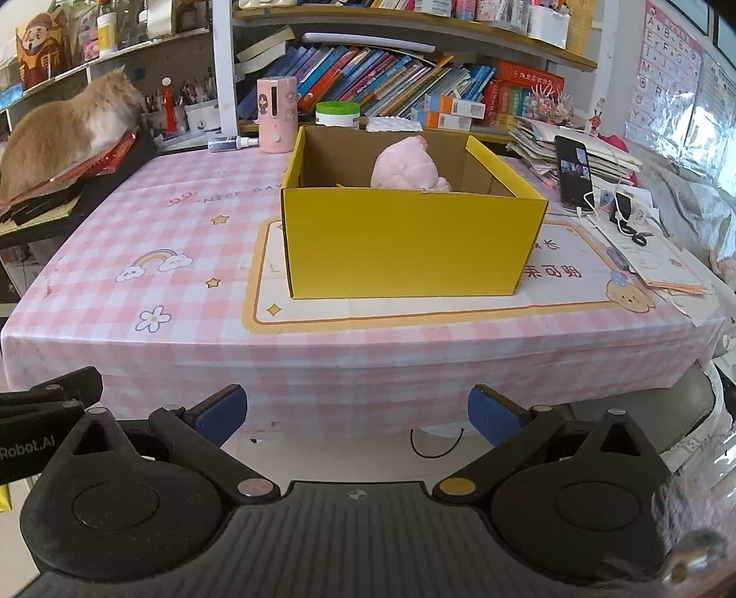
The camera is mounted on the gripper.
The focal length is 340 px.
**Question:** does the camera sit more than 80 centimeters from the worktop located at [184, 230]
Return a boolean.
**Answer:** False

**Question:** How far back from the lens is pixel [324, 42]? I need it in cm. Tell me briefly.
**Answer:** Roughly 62.2 centimeters from the viewpoint.

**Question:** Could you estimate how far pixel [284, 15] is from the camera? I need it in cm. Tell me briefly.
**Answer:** About 55.3 centimeters from the camera.

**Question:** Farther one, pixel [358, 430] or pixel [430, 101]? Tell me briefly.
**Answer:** Pixel [430, 101] is the farther one.

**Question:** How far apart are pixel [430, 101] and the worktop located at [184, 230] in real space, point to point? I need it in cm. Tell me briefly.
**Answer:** About 62.7 centimeters apart.

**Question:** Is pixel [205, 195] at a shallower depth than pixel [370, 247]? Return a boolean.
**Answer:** False

